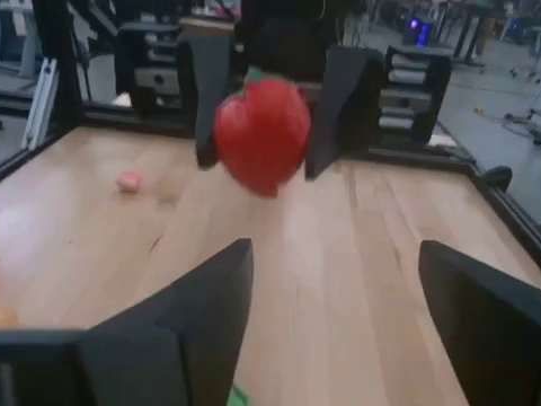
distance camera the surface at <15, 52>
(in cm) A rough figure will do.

210 cm from the camera.

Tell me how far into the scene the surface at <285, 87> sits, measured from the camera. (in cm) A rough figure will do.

Roughly 15 cm from the viewpoint.

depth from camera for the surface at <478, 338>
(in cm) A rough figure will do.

It's 7 cm away.

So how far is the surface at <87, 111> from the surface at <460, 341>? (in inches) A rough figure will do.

I'd say 29 in.

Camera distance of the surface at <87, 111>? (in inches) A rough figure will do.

Around 27 in.

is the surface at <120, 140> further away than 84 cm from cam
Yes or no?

no

